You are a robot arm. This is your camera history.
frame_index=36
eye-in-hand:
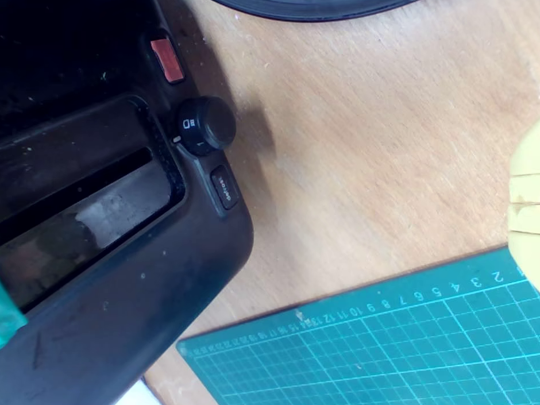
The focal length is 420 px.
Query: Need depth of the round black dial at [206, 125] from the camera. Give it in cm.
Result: Approx. 27.0 cm
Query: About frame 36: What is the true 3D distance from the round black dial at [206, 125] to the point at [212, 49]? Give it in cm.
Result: Approx. 8.3 cm
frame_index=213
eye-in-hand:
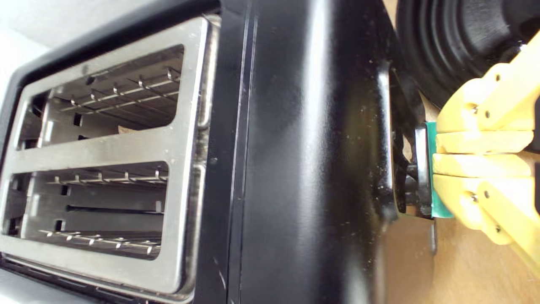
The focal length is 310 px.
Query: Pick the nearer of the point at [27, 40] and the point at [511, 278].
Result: The point at [511, 278]
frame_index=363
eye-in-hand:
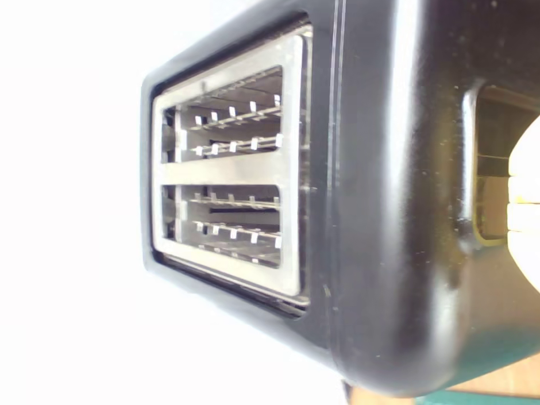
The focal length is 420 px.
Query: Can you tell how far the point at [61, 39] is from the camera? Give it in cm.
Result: Approx. 58.6 cm
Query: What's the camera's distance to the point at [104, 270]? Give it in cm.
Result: Approx. 54.5 cm
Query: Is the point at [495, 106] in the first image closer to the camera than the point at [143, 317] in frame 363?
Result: Yep
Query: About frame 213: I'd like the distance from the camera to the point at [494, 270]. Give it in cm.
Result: Approx. 30.1 cm
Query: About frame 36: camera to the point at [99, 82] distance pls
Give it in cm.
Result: Approx. 23.6 cm
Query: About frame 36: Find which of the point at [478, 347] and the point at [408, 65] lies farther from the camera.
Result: The point at [478, 347]
